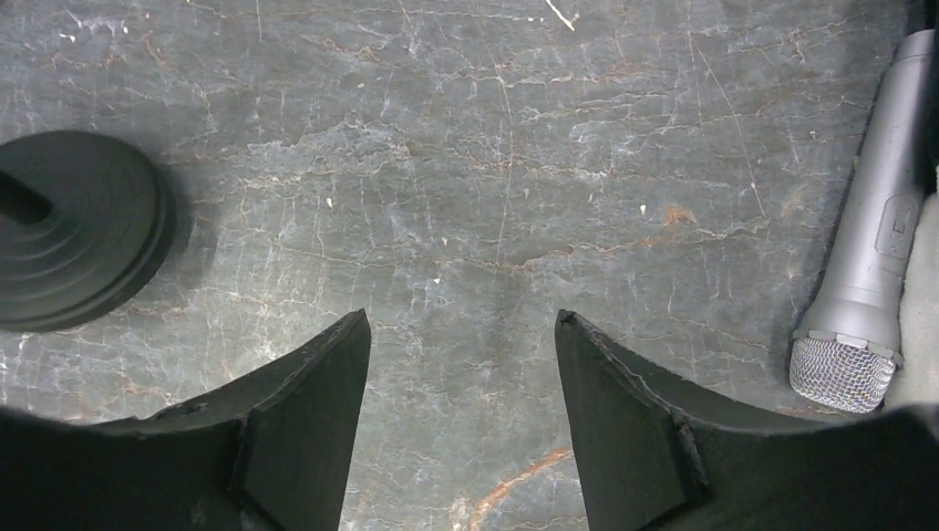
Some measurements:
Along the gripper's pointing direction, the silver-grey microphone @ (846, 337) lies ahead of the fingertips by 4.7 cm.
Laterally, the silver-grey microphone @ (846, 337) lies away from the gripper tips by 20.1 cm right.
